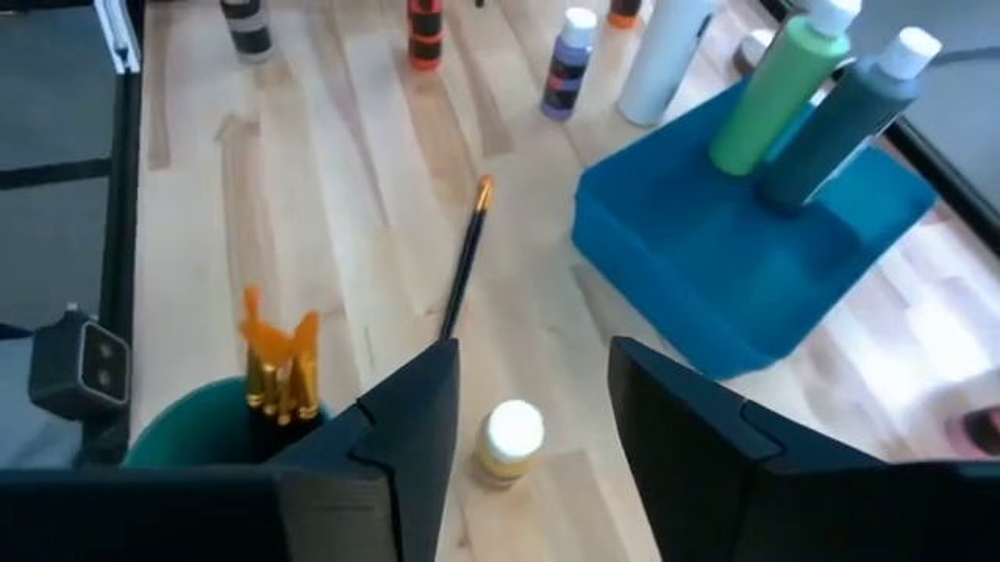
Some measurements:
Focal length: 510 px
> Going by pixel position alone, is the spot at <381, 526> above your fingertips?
no
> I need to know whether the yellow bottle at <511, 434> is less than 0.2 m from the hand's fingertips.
yes
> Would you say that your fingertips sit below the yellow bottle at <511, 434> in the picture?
no
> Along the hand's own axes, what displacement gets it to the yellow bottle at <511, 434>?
left by 0.004 m / down by 0.099 m / forward by 0.103 m
